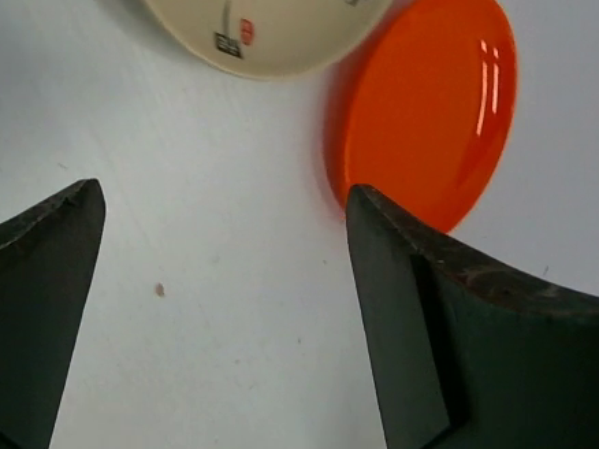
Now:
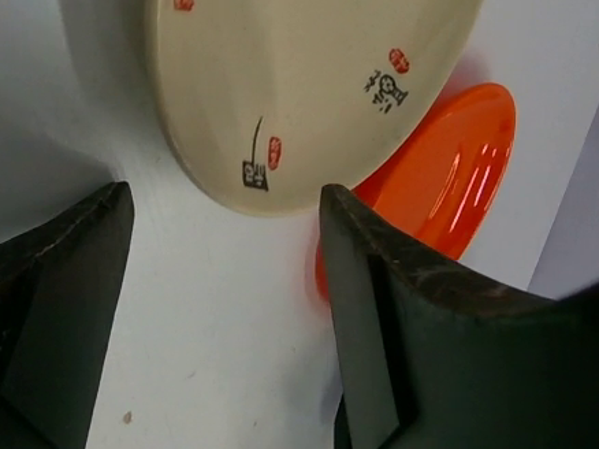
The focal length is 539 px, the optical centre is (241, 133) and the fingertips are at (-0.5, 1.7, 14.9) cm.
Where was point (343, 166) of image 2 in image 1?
[318, 48]
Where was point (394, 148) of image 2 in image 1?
[365, 32]
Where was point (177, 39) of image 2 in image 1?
out of view
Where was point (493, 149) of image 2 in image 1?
[492, 48]
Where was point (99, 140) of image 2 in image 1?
[84, 12]
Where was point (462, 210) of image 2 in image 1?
[485, 111]
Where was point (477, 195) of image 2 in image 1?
[494, 94]
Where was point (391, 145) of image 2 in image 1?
[362, 29]
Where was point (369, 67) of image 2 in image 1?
out of view
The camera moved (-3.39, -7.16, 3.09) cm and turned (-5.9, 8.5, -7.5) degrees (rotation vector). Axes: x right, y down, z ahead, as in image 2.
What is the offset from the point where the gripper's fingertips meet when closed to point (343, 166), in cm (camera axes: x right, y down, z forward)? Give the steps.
Match in image 1: (318, 48)
Lens distortion: small
With the camera's turn undone = (318, 48) rotated by (5.9, -8.5, 7.5) degrees = (253, -3)
Disparity in y = -3 - 166 = -169 px
Pixels from centre = -3 - 133 = -136 px
Depth = (focal length * move down - pixels from centre * move ahead) / disparity = (539 * (-7.16) - (-136) * 3.09) / (-169) = (-3859.24 - (-420.24)) / (-169) = -3439 / (-169) = 20.3 cm
Right of the camera = (x - centre x) * depth / focal length = (343 - 241) * 20.3 / 539 = 3.8 cm
Down from the camera = (y - centre y) * depth / focal length = (166 - 133) * 20.3 / 539 = 1.2 cm
Offset = (right, down, depth) - fingertips = (3.8, 1.2, 20.3) - (-0.5, 1.7, 14.9) = (4.3, -0.5, 5.4) cm
Between the fingers? no
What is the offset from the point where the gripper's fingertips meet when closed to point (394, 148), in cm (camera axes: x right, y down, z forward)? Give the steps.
Match in image 1: (365, 32)
Lens distortion: small
With the camera's turn undone = (365, 32) rotated by (5.9, -8.5, 7.5) degrees = (301, -11)
Disparity in y = -11 - 148 = -159 px
Pixels from centre = -11 - 133 = -144 px
Depth = (focal length * move down - pixels from centre * move ahead) / disparity = (539 * (-7.16) - (-144) * 3.09) / (-159) = (-3859.24 - (-444.96)) / (-159) = -3414.28 / (-159) = 21.5 cm
Right of the camera = (x - centre x) * depth / focal length = (394 - 241) * 21.5 / 539 = 6.1 cm
Down from the camera = (y - centre y) * depth / focal length = (148 - 133) * 21.5 / 539 = 0.6 cm
Offset = (right, down, depth) - fingertips = (6.1, 0.6, 21.5) - (-0.5, 1.7, 14.9) = (6.6, -1.1, 6.6) cm
Between the fingers? no
